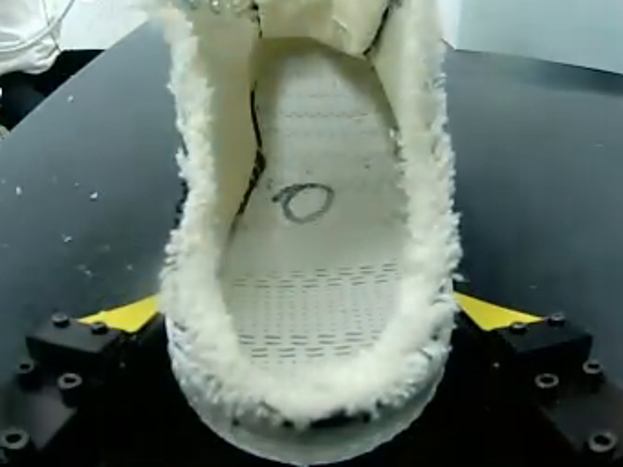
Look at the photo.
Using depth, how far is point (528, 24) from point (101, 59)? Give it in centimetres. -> 45.9 cm
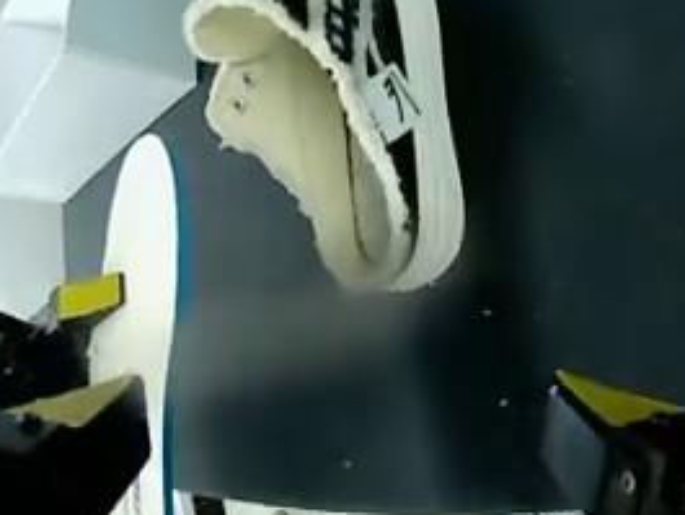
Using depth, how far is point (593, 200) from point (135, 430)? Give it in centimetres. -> 22.7 cm
